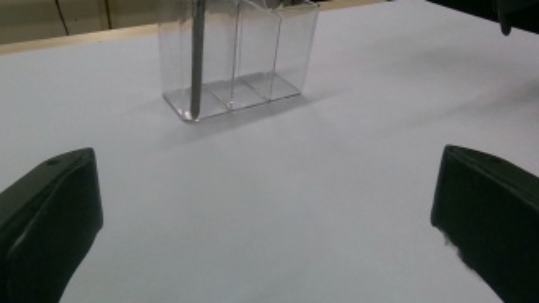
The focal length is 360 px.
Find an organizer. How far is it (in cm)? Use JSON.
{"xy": [261, 18], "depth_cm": 27.4}
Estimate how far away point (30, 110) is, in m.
0.301
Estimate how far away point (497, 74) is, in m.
0.414
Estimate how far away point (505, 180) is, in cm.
6.4
